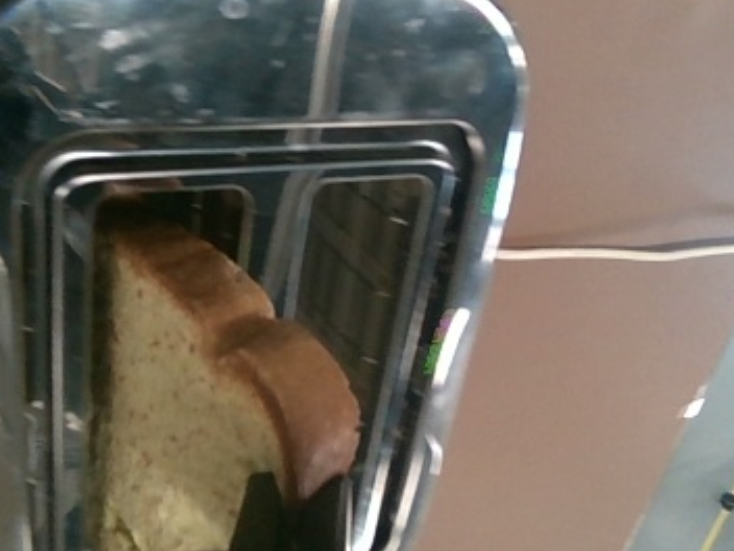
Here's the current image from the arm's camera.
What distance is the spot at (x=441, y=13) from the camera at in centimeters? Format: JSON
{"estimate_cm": 19.3}
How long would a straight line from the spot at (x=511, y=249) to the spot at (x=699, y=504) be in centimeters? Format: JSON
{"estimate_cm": 266.9}
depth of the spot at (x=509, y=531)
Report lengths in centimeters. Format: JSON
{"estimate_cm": 69.5}
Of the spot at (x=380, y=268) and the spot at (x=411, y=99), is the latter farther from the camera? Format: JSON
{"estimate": false}
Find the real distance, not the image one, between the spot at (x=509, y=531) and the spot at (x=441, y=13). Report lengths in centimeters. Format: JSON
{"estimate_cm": 58.4}
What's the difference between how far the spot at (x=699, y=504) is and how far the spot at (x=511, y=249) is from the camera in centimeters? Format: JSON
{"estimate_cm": 231.5}
